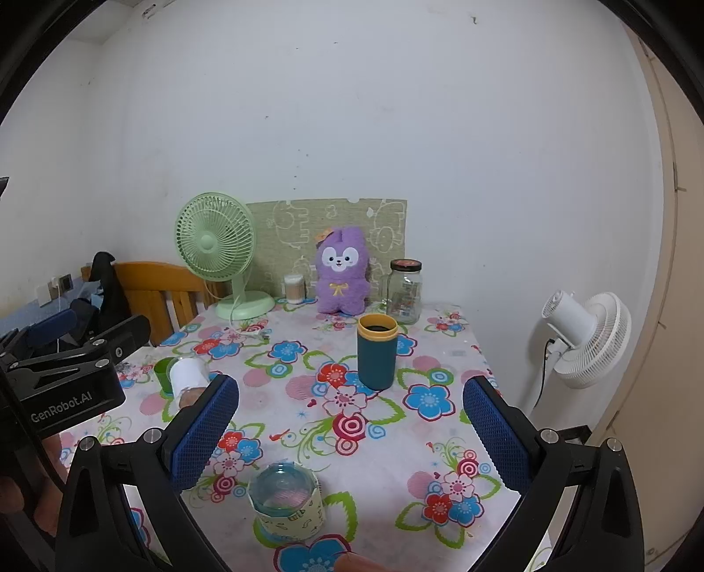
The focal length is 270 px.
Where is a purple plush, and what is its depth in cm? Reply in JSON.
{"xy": [343, 255], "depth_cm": 66.9}
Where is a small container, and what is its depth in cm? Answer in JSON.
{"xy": [404, 283], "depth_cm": 60.3}
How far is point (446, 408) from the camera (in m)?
0.366
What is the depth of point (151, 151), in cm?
67.8
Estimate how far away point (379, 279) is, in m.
0.754
